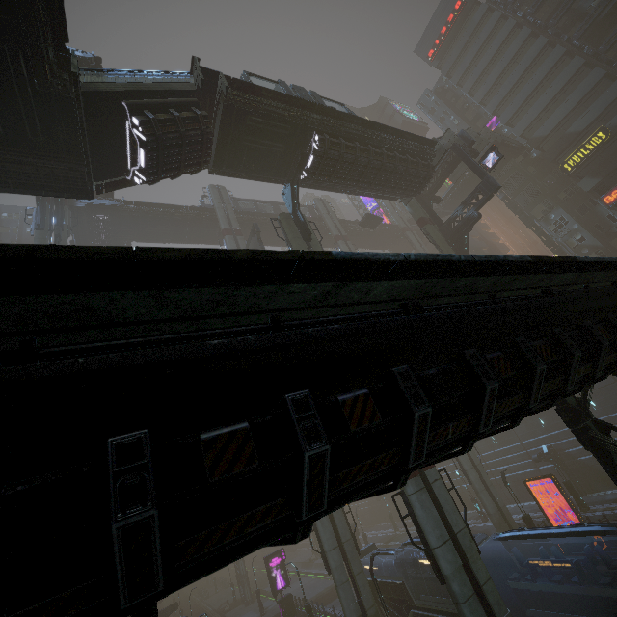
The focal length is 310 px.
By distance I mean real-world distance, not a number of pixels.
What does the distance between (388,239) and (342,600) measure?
160 feet

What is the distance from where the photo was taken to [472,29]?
46344 millimetres

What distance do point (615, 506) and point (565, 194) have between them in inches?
1418

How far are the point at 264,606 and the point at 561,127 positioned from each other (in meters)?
71.3

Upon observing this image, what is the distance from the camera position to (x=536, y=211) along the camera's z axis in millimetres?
42500

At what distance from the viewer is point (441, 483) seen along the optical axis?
47.2ft

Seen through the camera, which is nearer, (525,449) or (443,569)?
(443,569)

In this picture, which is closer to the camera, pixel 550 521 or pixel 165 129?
pixel 165 129

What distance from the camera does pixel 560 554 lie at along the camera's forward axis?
1422 centimetres

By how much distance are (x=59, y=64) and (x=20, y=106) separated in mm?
2211

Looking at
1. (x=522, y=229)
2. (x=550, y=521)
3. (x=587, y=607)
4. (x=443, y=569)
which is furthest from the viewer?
(x=522, y=229)

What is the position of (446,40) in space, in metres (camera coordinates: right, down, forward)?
(22.39, -43.46, 49.94)

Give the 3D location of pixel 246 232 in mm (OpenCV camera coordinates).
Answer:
(-8390, -10211, 41625)

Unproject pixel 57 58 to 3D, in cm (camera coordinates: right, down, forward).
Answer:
(-959, -955, 1178)

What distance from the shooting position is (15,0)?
32.1 ft

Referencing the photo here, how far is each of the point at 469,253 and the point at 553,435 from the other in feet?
102

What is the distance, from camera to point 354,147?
21.5m

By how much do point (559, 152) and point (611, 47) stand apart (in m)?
12.0

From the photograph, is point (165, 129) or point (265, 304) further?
point (165, 129)

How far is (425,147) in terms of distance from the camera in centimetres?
2533

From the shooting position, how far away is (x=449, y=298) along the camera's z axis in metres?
4.98

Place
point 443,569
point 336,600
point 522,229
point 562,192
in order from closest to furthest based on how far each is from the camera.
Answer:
point 443,569 → point 336,600 → point 562,192 → point 522,229

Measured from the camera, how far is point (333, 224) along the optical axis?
1724 inches
